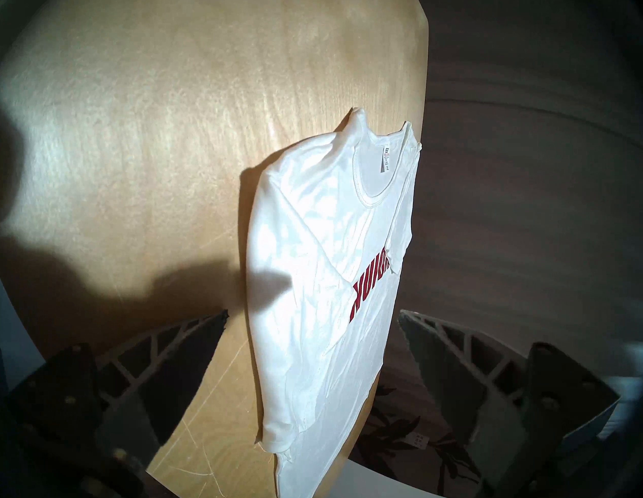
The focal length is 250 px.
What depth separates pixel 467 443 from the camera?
63mm

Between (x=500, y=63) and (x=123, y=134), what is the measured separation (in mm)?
1133

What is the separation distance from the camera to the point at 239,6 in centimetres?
8.5

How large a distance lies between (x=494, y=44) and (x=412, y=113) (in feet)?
2.468

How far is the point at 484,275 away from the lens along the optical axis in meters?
1.004

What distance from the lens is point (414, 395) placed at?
144.9 cm

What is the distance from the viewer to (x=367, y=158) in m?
0.241

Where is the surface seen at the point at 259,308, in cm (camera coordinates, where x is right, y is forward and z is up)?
(-3.5, 14.0, -3.4)

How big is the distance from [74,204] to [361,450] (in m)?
1.671

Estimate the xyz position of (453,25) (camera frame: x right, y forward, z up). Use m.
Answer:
(0.482, 0.725, 0.810)

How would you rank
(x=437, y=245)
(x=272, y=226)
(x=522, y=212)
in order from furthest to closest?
(x=437, y=245) → (x=522, y=212) → (x=272, y=226)

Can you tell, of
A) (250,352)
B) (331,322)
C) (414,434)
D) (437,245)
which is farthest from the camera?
(414,434)

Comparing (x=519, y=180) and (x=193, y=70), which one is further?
(x=519, y=180)

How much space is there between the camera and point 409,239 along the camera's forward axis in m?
0.528

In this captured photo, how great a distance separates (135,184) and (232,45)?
70 mm

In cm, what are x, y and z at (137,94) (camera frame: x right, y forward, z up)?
(-5.8, 6.6, 4.9)

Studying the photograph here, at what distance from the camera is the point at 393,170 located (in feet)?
1.091

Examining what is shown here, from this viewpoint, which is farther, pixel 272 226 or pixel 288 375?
pixel 288 375

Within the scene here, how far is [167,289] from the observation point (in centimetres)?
9.4

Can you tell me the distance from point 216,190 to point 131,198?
1.40 inches

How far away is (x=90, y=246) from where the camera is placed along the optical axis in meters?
0.065

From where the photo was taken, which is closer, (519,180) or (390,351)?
(519,180)

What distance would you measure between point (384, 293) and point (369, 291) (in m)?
0.121
